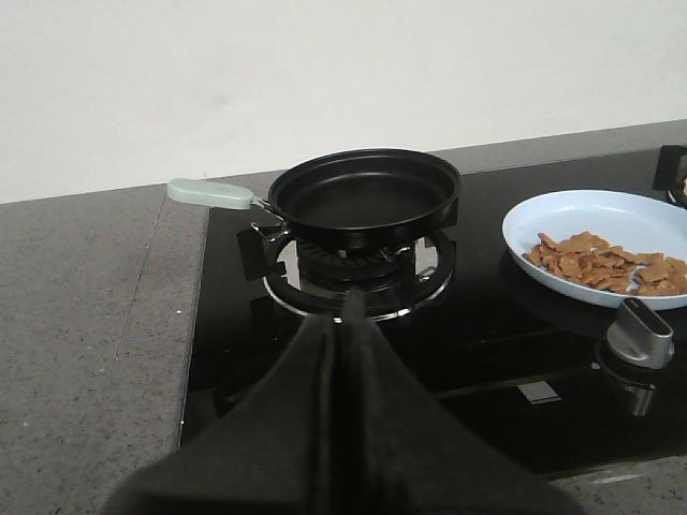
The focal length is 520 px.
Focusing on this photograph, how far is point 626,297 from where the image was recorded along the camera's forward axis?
37.3cm

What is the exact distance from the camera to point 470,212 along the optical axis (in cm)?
58.0

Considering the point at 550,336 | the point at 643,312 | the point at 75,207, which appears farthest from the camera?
the point at 75,207

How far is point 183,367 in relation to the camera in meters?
0.402

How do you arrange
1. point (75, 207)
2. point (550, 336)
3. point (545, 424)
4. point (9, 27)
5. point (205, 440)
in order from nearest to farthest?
point (205, 440), point (545, 424), point (550, 336), point (9, 27), point (75, 207)

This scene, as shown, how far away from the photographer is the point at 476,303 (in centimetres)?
44.0

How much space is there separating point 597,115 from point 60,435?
2.511 ft

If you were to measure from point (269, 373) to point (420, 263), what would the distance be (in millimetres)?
395

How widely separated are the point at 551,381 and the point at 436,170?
0.208 metres

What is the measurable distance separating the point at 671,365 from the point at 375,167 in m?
0.295

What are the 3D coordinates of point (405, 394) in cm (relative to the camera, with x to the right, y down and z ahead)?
(0.9, 2.5, 8.2)

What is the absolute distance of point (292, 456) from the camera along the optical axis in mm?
64

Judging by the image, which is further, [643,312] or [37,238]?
[37,238]

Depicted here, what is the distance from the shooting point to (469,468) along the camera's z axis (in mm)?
62

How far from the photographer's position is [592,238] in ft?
1.614

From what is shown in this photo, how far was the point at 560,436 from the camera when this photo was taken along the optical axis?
32.3cm

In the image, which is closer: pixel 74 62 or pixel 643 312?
pixel 643 312

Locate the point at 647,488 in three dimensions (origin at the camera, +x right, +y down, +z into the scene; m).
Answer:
(0.167, 0.140, 0.291)

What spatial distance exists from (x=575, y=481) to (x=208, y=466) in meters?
0.300

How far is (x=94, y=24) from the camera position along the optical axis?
600mm

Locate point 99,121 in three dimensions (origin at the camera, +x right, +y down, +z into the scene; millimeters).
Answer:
(-303, -138, 655)

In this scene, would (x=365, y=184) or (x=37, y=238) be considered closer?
(x=365, y=184)

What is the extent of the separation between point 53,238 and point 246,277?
276 mm
